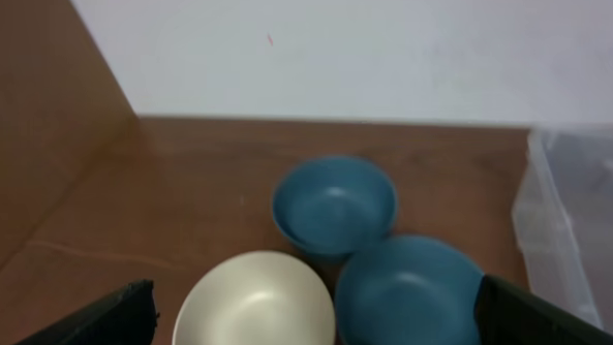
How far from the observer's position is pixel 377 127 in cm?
64.3

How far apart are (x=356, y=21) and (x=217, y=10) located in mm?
229

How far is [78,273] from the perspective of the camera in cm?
47.9

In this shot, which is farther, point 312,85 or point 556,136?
point 312,85

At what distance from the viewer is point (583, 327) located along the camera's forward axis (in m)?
0.063

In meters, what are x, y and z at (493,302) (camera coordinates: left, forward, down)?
(-0.049, 0.087, 0.034)

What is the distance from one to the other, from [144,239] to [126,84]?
1.192 ft

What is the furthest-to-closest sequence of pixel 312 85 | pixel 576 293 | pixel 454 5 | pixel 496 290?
pixel 312 85, pixel 454 5, pixel 576 293, pixel 496 290

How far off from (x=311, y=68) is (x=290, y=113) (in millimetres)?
111

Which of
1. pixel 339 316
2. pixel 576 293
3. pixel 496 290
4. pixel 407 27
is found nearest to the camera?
pixel 496 290

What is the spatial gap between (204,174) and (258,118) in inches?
6.91

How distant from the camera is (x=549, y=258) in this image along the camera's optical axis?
1.122ft

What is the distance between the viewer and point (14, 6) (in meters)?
0.494

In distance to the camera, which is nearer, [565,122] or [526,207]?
[526,207]

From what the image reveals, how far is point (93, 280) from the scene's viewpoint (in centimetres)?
46.8

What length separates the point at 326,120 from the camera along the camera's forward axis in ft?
2.212

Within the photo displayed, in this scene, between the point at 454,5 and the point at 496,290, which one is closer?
the point at 496,290

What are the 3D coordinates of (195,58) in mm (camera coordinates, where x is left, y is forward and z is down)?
(206, 627, -213)

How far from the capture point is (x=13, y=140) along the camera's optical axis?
19.97 inches

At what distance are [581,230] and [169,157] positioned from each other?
674 millimetres

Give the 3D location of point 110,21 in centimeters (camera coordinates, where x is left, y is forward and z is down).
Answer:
(35.2, 59.9, -27.1)

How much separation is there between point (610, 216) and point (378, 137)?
1.155ft

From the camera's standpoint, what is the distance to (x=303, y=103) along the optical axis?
26.09 inches
